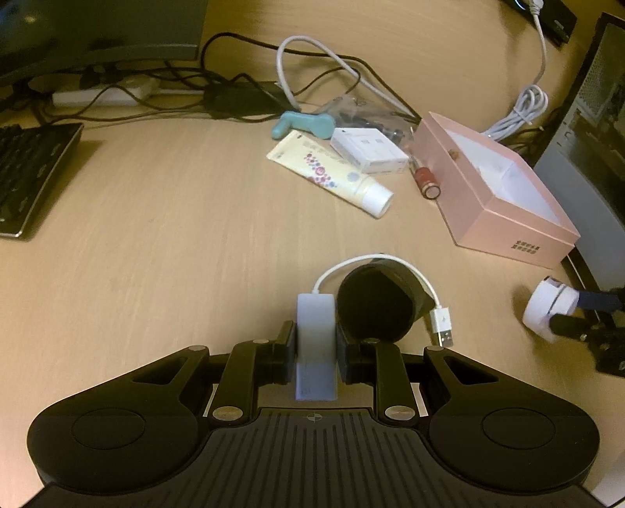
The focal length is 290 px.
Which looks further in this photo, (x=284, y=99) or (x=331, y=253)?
(x=284, y=99)

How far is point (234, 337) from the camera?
164 millimetres

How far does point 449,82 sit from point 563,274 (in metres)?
0.347

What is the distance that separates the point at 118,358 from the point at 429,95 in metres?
0.505

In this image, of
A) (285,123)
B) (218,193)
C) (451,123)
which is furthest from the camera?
(451,123)

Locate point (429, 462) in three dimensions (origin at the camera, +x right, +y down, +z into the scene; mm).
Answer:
(23, 40, 45)

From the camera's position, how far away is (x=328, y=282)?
20.7 centimetres

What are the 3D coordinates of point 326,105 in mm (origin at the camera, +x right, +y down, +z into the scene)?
(14, -186, 326)

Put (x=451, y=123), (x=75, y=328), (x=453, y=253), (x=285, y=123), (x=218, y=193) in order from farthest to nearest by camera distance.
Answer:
(x=451, y=123)
(x=285, y=123)
(x=453, y=253)
(x=218, y=193)
(x=75, y=328)

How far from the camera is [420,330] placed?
0.659ft

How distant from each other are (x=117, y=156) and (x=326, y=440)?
30.5 centimetres

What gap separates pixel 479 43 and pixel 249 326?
500 millimetres

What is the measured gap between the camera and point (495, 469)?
3.8 centimetres

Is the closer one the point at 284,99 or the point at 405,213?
the point at 405,213

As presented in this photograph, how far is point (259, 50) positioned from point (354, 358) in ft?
1.351

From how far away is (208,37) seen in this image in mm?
305

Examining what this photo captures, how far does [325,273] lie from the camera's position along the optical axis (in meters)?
0.209

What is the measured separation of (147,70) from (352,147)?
31.3cm

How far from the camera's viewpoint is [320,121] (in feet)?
1.065

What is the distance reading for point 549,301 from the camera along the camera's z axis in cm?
19.5

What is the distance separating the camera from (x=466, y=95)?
387 millimetres

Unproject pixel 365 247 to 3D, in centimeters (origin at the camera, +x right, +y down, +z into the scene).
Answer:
(4.1, -0.8, 23.9)

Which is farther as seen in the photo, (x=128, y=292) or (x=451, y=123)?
(x=451, y=123)
